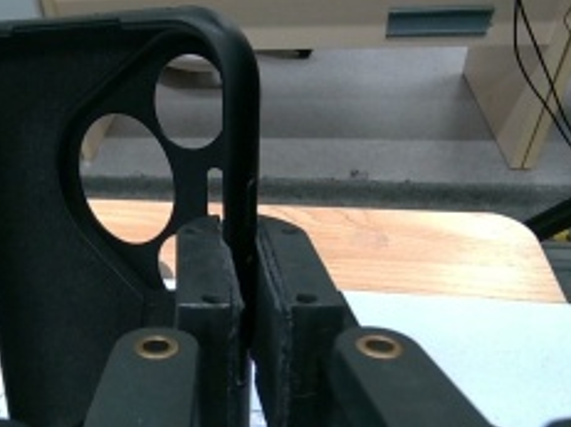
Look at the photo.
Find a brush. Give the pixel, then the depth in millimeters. I don't see any brush in this image.
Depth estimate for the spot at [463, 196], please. 1415 millimeters.
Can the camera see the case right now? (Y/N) Y
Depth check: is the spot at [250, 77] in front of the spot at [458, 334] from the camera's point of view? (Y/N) Y
